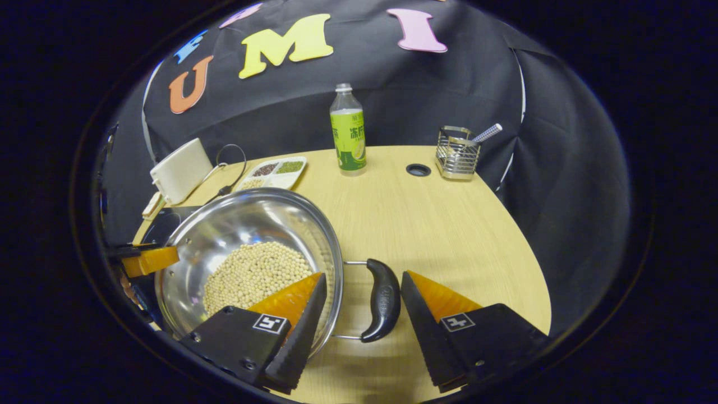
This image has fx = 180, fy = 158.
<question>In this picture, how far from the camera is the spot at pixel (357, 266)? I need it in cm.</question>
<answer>21.3 centimeters</answer>
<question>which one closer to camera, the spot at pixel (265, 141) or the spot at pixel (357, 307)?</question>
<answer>the spot at pixel (357, 307)</answer>
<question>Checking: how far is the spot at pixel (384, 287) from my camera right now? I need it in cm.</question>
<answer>13.1 centimeters</answer>
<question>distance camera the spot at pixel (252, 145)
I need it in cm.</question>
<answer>59.1 centimeters</answer>
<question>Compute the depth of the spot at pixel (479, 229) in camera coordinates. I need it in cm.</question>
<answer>23.1 centimeters</answer>
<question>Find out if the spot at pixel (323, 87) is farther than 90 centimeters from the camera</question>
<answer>no</answer>
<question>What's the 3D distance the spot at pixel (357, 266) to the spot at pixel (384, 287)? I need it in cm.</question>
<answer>8.6 centimeters</answer>
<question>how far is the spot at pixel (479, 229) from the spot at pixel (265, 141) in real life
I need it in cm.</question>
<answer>72.6 centimeters</answer>
